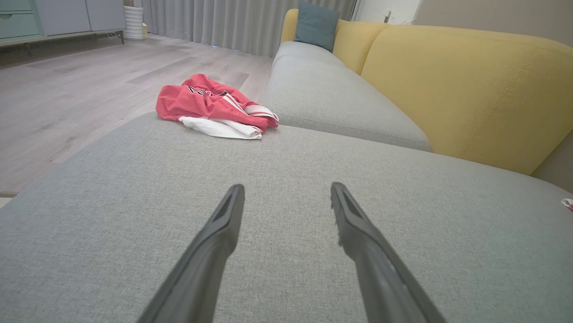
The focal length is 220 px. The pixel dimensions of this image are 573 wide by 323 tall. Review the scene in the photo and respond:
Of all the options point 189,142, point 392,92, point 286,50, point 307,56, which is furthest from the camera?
point 286,50

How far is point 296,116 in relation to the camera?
0.631m

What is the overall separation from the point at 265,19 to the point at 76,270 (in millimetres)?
3780

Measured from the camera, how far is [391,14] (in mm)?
1881

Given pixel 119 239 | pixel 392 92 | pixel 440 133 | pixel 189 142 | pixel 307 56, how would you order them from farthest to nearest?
pixel 307 56 > pixel 392 92 > pixel 440 133 > pixel 189 142 > pixel 119 239

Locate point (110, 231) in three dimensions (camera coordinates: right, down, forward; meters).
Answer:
(-0.163, 0.055, 0.197)

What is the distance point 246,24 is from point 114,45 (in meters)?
1.761

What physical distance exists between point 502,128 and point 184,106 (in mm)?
799

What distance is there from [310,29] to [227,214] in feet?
9.213

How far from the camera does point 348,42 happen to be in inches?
75.90

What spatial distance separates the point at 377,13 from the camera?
2.177 m

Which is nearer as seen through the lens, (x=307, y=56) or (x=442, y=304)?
(x=442, y=304)

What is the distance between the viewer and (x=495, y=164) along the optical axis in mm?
637

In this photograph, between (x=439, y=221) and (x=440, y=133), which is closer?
(x=439, y=221)

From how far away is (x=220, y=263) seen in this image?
73 mm

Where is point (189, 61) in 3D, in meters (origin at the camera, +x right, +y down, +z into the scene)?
(-1.011, -1.140, 2.239)

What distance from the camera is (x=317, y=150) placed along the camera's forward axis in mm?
378

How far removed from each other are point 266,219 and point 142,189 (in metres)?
0.145

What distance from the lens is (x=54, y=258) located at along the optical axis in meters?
0.171

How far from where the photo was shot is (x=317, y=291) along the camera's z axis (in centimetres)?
18.9

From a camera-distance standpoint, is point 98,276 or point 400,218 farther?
point 400,218

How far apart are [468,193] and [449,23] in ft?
4.495

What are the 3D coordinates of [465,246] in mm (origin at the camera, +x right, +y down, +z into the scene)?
(213, 89, 252)
